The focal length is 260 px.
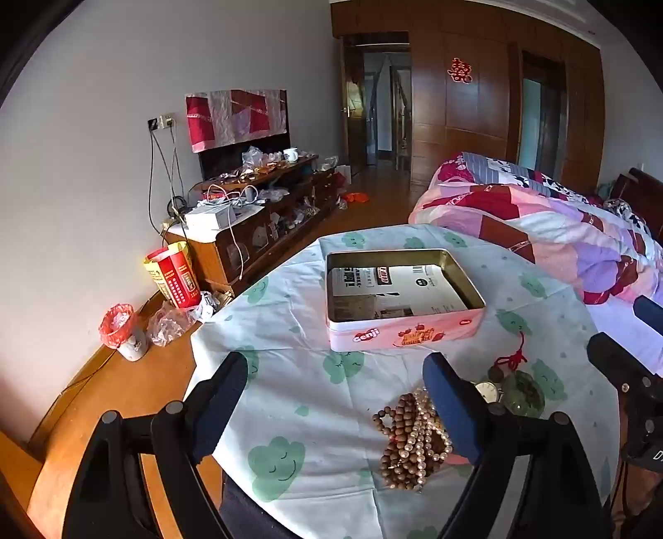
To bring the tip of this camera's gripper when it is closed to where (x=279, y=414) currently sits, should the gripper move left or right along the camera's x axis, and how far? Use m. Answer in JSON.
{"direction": "left", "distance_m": 0.052}

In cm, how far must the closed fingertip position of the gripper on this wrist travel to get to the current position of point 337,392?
13.9

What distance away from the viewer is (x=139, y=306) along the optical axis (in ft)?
3.749

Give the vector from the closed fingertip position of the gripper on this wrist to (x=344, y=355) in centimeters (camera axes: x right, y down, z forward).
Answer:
(1.2, 4.7, 15.8)

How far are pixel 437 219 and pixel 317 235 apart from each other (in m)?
1.204

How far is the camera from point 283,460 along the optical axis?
18.0 cm

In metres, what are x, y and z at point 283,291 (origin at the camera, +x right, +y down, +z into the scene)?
(-0.075, 0.009, 0.373)

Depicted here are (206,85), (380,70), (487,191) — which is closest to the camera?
(487,191)

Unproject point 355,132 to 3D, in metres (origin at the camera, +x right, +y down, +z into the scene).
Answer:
(0.302, -2.137, 3.094)

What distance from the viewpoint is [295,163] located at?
152.1cm

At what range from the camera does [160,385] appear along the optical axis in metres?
0.866

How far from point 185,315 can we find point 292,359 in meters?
1.122

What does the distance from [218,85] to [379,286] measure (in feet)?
5.653

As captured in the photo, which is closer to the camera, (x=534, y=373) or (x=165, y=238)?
(x=534, y=373)

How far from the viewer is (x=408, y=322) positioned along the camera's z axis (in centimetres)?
27.1

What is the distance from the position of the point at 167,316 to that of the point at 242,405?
112.9 cm

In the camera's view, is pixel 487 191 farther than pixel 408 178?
No

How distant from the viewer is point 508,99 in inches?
70.17

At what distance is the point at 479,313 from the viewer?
0.885 ft

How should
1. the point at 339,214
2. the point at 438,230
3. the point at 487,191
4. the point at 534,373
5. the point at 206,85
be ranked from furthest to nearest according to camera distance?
the point at 339,214 → the point at 206,85 → the point at 487,191 → the point at 438,230 → the point at 534,373

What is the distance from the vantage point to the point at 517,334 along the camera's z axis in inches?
11.17

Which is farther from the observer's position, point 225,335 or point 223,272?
point 223,272

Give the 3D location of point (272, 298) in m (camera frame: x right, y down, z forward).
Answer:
(-0.089, 0.019, 0.361)

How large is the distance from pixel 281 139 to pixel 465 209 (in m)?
1.574

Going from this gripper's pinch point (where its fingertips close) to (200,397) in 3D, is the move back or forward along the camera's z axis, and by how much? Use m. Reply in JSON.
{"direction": "back", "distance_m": 0.057}

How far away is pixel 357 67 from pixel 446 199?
3173 millimetres

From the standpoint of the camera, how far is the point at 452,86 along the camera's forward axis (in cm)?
200.2
